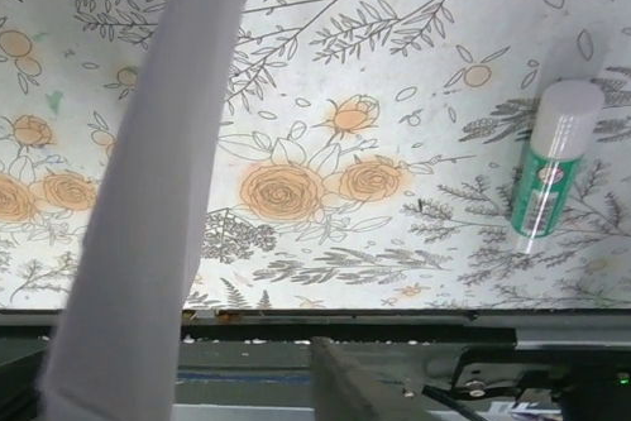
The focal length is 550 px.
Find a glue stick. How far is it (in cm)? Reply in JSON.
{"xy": [572, 99], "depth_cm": 19.2}
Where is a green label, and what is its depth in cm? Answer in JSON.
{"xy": [541, 192], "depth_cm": 22.1}
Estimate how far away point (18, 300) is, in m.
0.373
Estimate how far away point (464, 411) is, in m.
0.440
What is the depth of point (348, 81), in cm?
20.7
